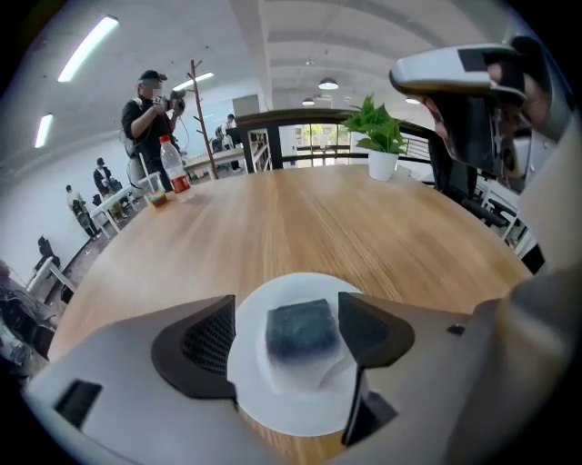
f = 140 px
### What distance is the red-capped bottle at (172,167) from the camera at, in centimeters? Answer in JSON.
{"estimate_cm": 32.8}

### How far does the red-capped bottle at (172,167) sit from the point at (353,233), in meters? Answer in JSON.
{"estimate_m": 0.529}

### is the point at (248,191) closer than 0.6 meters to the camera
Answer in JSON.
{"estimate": true}

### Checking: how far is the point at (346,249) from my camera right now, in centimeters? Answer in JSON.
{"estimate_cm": 19.8}

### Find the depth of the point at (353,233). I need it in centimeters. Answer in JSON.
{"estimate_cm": 22.3}

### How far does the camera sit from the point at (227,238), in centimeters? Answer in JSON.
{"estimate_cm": 23.6}

